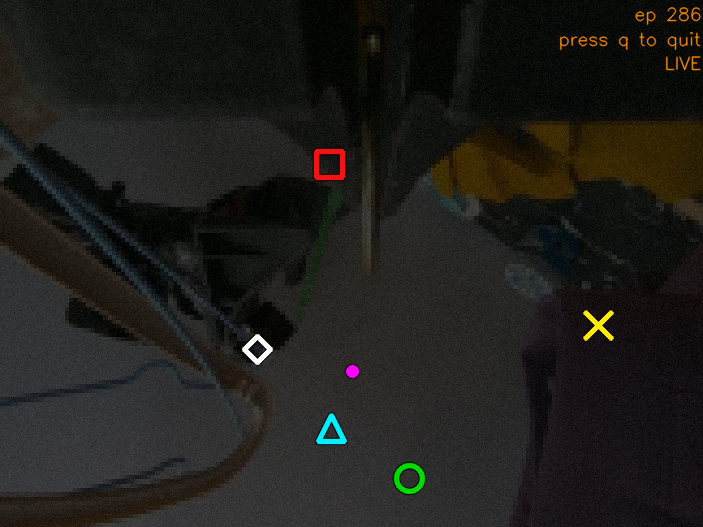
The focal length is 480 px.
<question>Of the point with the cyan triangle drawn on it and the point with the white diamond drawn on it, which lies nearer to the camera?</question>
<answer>the point with the white diamond drawn on it</answer>
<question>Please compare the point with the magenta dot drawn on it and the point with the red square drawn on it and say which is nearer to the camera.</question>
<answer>the point with the red square drawn on it</answer>
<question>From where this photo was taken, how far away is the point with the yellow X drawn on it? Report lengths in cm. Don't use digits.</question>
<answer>seventeen centimetres</answer>
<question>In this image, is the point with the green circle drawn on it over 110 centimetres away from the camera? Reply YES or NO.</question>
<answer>NO</answer>
